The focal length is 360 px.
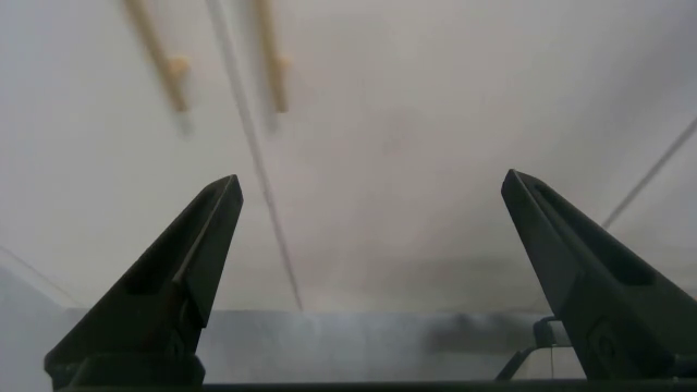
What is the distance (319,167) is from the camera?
361 mm

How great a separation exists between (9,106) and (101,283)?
0.38m

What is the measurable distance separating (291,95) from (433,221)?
0.24m

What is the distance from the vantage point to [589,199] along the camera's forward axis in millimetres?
399

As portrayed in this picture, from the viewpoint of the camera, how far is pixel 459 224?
440 mm

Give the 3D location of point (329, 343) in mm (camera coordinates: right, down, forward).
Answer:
(-45, 314, 763)

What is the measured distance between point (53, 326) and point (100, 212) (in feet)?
1.33

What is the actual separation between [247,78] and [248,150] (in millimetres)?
82

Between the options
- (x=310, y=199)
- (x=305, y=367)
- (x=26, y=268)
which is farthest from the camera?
(x=305, y=367)

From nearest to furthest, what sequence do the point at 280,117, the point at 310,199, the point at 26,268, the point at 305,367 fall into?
the point at 280,117 < the point at 310,199 < the point at 26,268 < the point at 305,367

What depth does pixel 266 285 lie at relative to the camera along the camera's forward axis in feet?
1.91

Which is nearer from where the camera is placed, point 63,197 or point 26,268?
point 63,197

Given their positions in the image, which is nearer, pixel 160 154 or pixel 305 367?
pixel 160 154

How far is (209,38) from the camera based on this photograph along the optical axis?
0.25 meters

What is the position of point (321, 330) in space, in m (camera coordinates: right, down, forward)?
(-0.063, 0.293, 0.783)

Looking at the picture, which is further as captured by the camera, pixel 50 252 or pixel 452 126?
pixel 50 252

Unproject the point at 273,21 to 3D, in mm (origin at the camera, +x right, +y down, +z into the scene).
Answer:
(-53, -122, 244)

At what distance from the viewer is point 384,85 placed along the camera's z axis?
0.28m

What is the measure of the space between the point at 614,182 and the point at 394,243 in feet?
0.84

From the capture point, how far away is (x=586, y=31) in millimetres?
246

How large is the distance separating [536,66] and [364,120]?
140 mm

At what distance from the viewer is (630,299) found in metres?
0.07

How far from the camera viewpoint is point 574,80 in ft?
0.91
